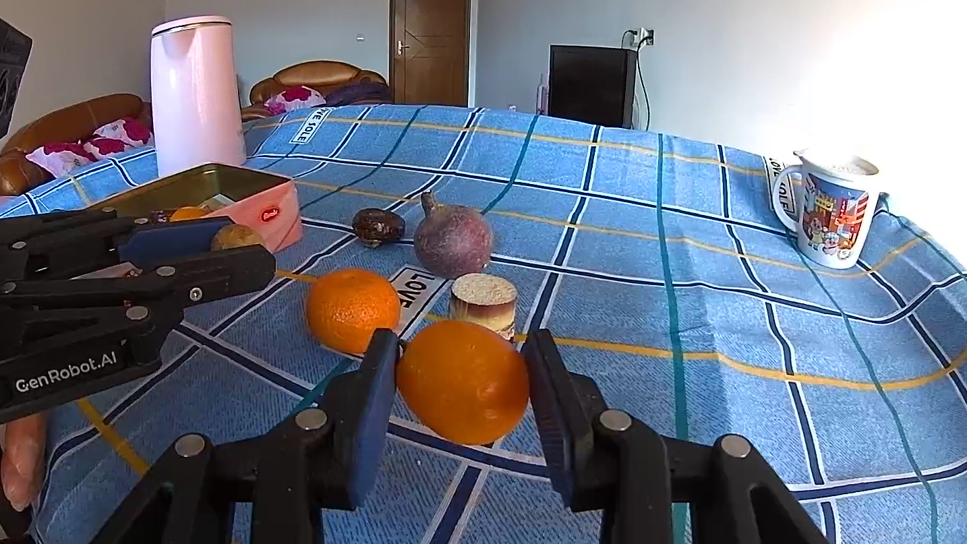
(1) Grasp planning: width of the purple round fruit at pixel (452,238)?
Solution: Maybe 46mm.
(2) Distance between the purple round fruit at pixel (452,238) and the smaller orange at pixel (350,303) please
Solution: Around 79mm.
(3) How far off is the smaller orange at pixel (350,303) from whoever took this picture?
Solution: The depth is 185mm.
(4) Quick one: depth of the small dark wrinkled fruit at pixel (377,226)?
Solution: The small dark wrinkled fruit at pixel (377,226) sits about 292mm away.
